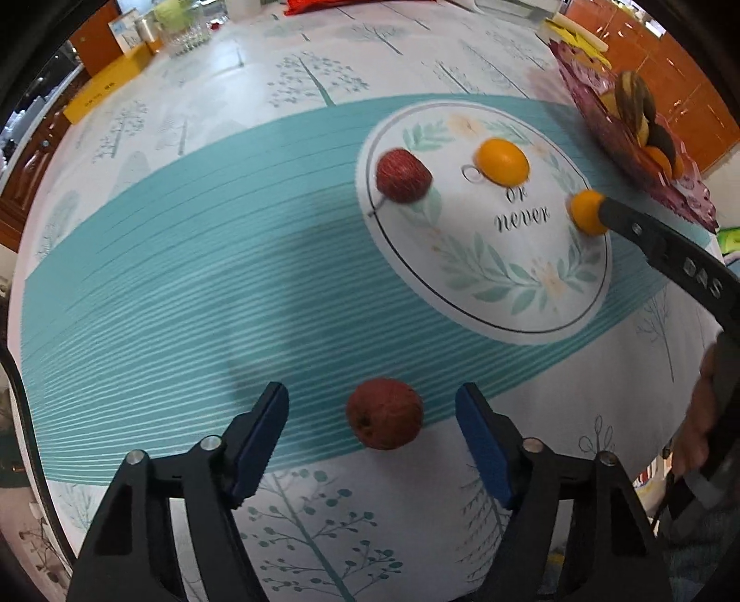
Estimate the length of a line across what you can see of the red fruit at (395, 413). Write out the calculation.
True span: about 3.3 cm
Endpoints: (345, 413), (423, 413)
Span in the image = 423 - 345 = 78 px
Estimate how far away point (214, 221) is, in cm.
15.3
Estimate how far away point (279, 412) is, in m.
0.097
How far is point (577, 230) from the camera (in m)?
0.162
